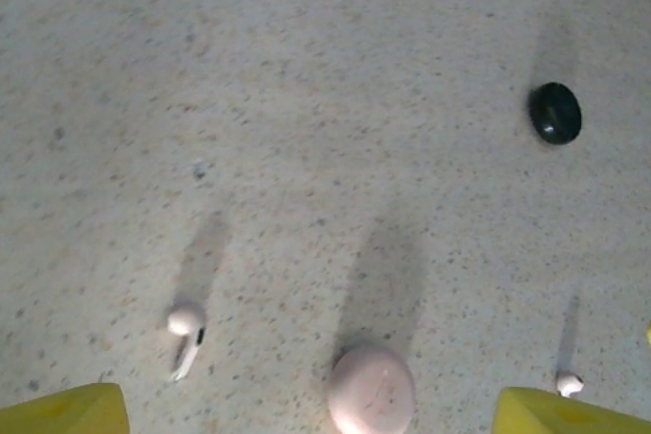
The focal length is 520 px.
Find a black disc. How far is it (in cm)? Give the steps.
Location: (553, 106)
Edges: (541, 86), (569, 141)
Span in the image = √((569 − 541)² + (141 − 86)²) = 62 px
True span ≈ 4.7 cm
Distance = focal length × true span / span in the image = 520 × 4.7 / 62 = 39.4 cm
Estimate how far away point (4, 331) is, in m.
0.202
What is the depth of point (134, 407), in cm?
22.0
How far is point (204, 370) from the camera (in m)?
0.238
